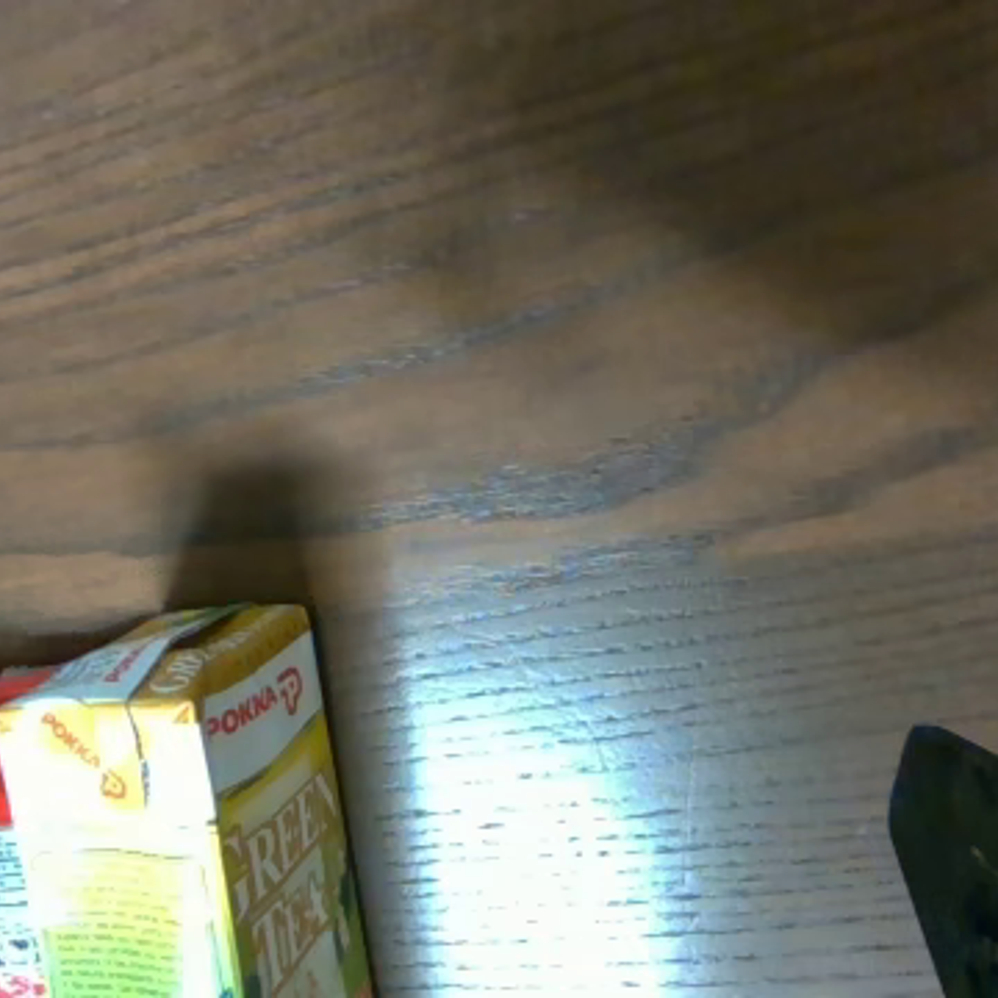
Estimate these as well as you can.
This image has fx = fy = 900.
- Distance, please: fingertips to the carton at (164, 752). In centimetres, please.
- I estimate 6.2 centimetres.
